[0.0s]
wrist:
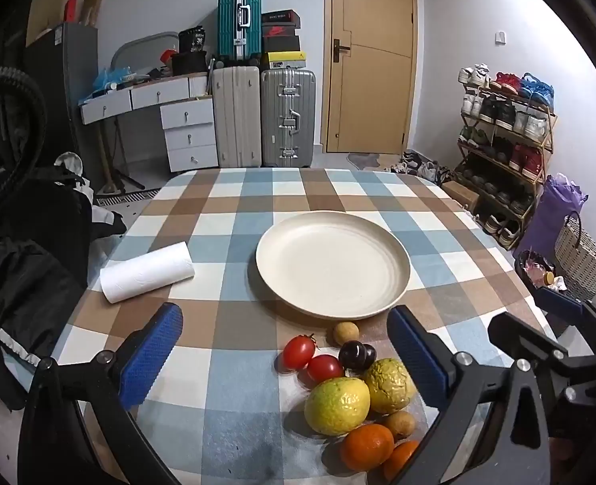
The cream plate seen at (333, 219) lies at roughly 0.38 m from the camera.
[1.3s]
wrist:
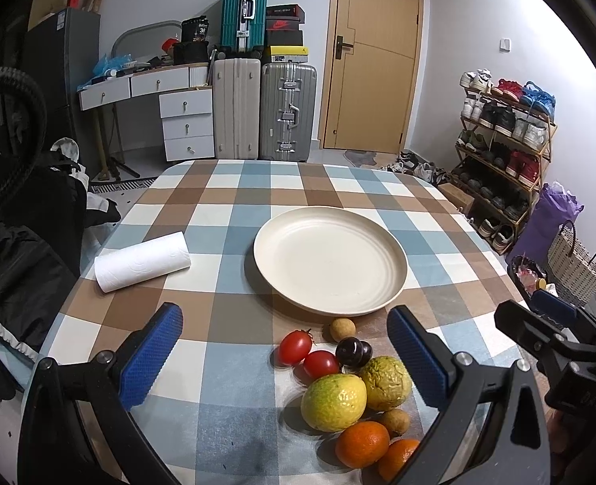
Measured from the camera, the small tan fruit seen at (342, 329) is 0.22 m away.
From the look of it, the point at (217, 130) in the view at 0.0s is 1.40 m from the camera.
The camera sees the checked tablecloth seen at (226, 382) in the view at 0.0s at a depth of 0.19 m.
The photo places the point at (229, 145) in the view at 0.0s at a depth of 1.47 m.
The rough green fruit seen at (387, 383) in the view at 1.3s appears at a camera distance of 0.16 m.
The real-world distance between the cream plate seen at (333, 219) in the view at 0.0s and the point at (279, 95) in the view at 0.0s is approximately 1.29 m.
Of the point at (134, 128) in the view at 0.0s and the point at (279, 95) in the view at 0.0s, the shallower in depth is the point at (279, 95) in the view at 0.0s.
